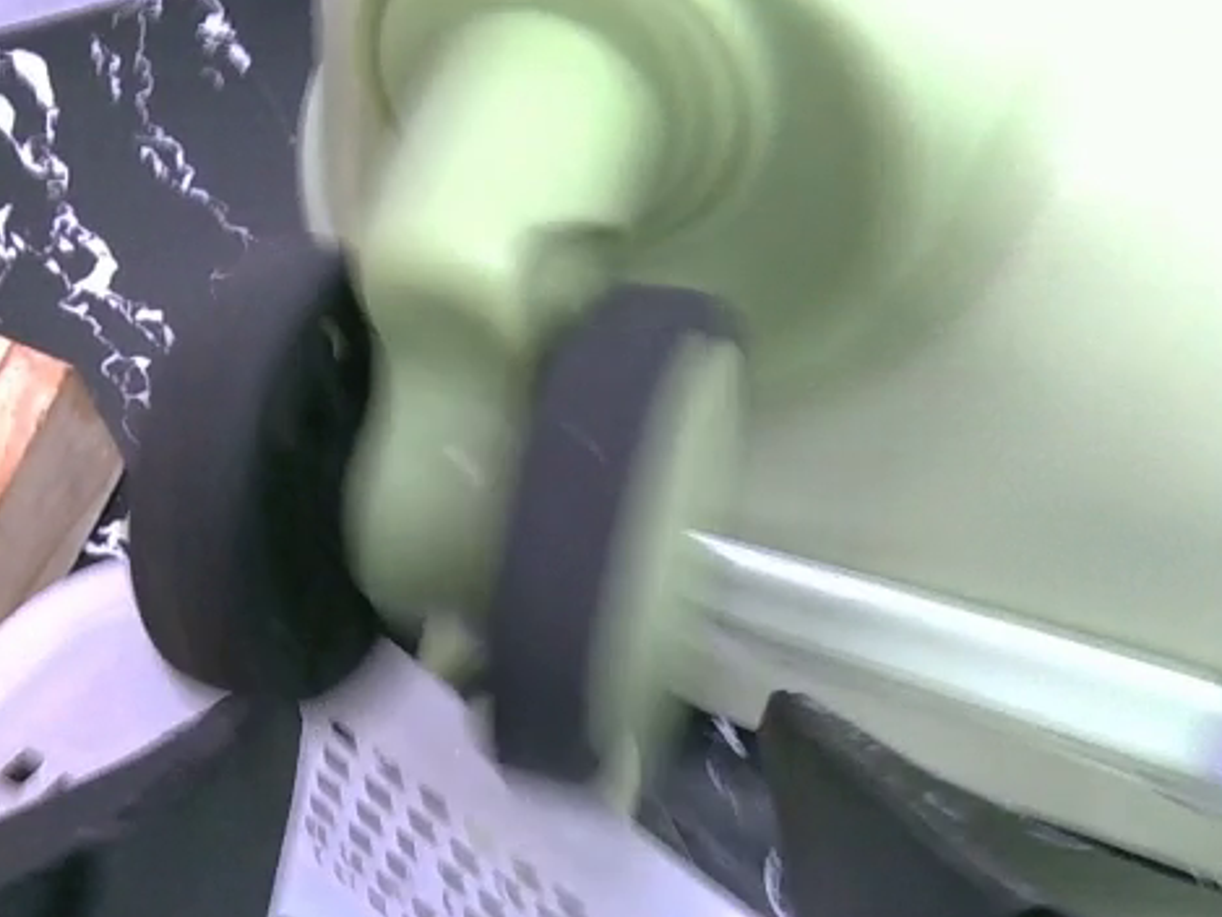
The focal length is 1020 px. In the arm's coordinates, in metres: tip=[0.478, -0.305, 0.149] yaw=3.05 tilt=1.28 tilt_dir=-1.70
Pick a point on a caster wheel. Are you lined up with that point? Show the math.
Caster wheel: at (626, 470)
Going straight down, the gripper lands at: (538, 717)
Offset right in the image ≈ 0.000 m
Offset up in the image ≈ 0.009 m
Image right, in the arm's axes = (cos(yaw), sin(yaw)) = (cos(3.05), sin(3.05)) = (-0.996, 0.091)
Image up, in the arm's axes = (-sin(yaw), cos(yaw)) = (-0.091, -0.996)
Move = offset right × image right + offset up × image up = 0.000 × (-0.996, 0.091) + 0.009 × (-0.091, -0.996) = (-0.001, -0.009) m
Goal = tip + move = (0.478, -0.305) + (-0.001, -0.009) = (0.477, -0.314) m
Distance to move = √((-0.001)² + (-0.009)²) = 0.009 m
Lined up (within 0.02 m)? 0.009 < 0.02, so yes
